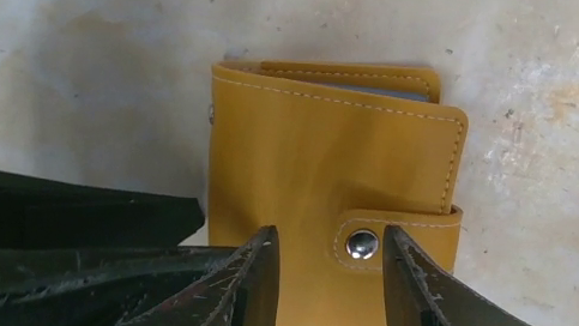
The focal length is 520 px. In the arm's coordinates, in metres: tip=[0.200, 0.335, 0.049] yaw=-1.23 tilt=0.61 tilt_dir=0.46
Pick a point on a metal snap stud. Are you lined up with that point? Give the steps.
Metal snap stud: pixel (363, 242)
Spot straight below the gripper: (333, 220)
Offset right in the image ≈ 0.009 m
Offset up in the image ≈ -0.007 m
Image right, in the arm's axes = (cos(yaw), sin(yaw)) = (cos(-1.23), sin(-1.23)) = (0.334, -0.942)
Image up, in the arm's axes = (-sin(yaw), cos(yaw)) = (0.942, 0.334)
Move = offset right · image right + offset up · image up = 0.009 · (0.334, -0.942) + (-0.007) · (0.942, 0.334) = (-0.004, -0.011) m
Goal = tip + move = (0.200, 0.335) + (-0.004, -0.011) = (0.196, 0.324) m
Length of the move = √((-0.004)² + (-0.011)²) = 0.012 m
Lined up (within 0.02 m)? 0.012 < 0.02, so yes
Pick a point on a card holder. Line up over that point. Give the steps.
Card holder: pixel (338, 138)
Spot straight below the gripper: (333, 220)
Offset right in the image ≈ 0.001 m
Offset up in the image ≈ 0.025 m
Image right, in the arm's axes = (cos(yaw), sin(yaw)) = (cos(-1.23), sin(-1.23)) = (0.334, -0.942)
Image up, in the arm's axes = (-sin(yaw), cos(yaw)) = (0.942, 0.334)
Move = offset right · image right + offset up · image up = 0.001 · (0.334, -0.942) + 0.025 · (0.942, 0.334) = (0.024, 0.007) m
Goal = tip + move = (0.200, 0.335) + (0.024, 0.007) = (0.224, 0.342) m
Length of the move = √(0.024² + 0.007²) = 0.025 m
Already lined up (within 0.02 m)? 0.025 ≥ 0.02, so no
